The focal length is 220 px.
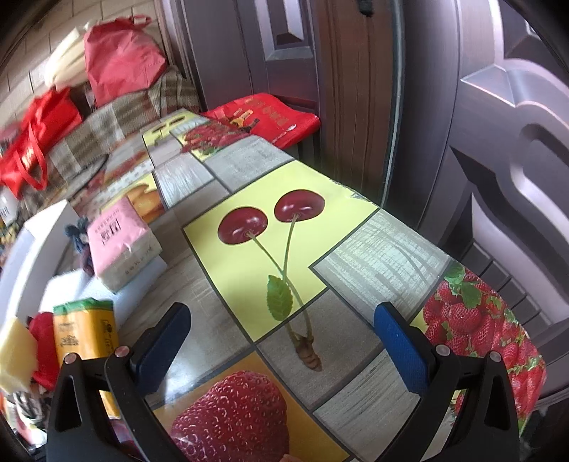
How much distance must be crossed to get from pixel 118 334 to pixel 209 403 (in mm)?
90

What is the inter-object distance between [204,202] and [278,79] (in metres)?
0.528

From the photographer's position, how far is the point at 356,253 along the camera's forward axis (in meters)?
0.131

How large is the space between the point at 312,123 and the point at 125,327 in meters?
0.526

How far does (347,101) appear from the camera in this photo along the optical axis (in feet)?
0.803

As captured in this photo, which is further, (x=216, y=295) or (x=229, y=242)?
(x=229, y=242)

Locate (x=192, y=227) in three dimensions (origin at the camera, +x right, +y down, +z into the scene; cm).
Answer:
(-7.4, -1.0, 17.1)

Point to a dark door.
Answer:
(498, 142)

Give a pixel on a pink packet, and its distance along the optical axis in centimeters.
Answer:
(117,235), 11.5 centimeters

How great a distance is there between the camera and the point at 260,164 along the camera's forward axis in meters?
0.207

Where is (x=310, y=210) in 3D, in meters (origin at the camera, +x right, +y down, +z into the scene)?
(0.021, -0.022, 0.159)

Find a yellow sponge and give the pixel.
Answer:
[16, 359]

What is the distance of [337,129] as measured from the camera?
0.961 feet

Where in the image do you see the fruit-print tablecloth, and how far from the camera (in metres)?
[249, 256], 0.144 metres

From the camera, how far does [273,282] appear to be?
0.129 metres

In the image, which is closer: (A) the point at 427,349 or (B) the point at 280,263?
(A) the point at 427,349

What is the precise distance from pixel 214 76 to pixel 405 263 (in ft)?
2.388

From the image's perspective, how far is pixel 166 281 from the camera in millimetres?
142

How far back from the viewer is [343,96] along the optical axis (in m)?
0.245

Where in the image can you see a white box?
(32,249)

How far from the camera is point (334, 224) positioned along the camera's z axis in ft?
0.484

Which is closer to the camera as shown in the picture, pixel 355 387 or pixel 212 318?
pixel 355 387

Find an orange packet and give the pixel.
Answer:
[85,338]
